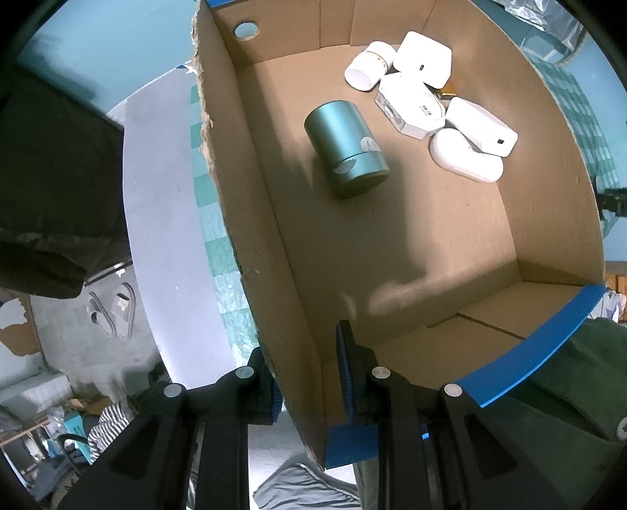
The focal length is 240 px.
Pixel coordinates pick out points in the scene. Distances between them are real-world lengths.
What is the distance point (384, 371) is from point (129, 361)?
133.4cm

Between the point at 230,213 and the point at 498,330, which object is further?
the point at 498,330

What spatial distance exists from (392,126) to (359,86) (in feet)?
0.158

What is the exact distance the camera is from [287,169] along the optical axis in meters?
0.178

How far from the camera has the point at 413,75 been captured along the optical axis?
154mm

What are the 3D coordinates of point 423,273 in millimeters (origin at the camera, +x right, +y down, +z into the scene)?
(89, 7, 176)

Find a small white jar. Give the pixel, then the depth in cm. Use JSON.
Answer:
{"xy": [368, 71], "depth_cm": 15.1}

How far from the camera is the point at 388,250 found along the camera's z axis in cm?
17.7

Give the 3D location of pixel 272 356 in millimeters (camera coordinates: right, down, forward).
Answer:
(-12, 29, 71)

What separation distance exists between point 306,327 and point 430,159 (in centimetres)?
17.1

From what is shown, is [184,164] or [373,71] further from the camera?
[184,164]

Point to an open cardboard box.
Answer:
[251, 220]

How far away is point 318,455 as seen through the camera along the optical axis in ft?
0.234

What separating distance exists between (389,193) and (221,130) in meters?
0.136

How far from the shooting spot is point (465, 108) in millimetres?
133

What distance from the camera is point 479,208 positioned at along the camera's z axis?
17.5cm

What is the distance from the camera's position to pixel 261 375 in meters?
0.081

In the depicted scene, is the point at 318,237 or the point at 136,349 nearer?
the point at 318,237

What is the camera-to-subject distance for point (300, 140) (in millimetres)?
178

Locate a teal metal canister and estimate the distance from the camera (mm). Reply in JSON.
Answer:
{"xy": [345, 149], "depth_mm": 138}
